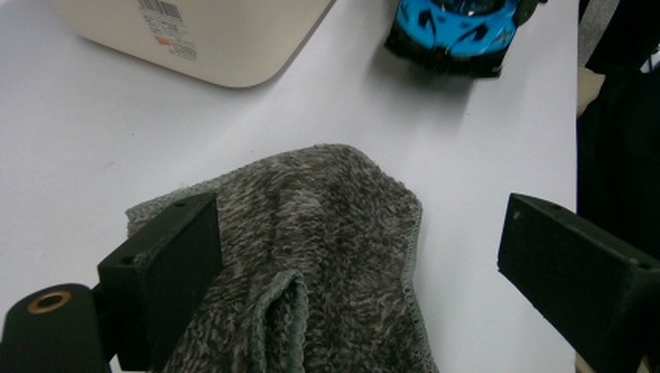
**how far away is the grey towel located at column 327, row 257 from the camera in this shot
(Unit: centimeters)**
I'd say 11.7 cm.

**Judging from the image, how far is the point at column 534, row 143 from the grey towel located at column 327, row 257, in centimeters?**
Looks like 16.1 cm.

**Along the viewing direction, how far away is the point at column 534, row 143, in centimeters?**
Roughly 20.4 cm from the viewpoint.

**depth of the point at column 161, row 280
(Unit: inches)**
Depth: 2.6 in.

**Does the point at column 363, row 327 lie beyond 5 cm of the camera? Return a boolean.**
true

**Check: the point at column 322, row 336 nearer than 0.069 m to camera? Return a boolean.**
false

